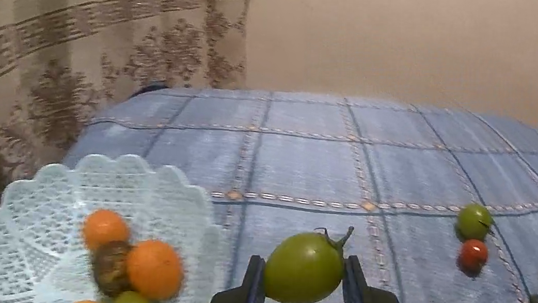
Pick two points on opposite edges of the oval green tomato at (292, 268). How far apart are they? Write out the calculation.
Actual span ~ 2.8 cm
Opposite edges: (264, 270), (344, 265)
Apparent span = sqrt((344 - 264)**2 + (270 - 265)**2) = 80 px
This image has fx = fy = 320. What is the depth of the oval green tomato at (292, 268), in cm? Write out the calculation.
Depth = focal length * actual span / apparent span = 320 * 2.8 / 80 = 11.2 cm
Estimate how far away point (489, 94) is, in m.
1.070
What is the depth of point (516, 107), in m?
1.080
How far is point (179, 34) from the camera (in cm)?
60.9
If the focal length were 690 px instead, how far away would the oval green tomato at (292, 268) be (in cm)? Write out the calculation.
Depth = focal length * actual span / apparent span = 690 * 2.8 / 80 = 24.1 cm
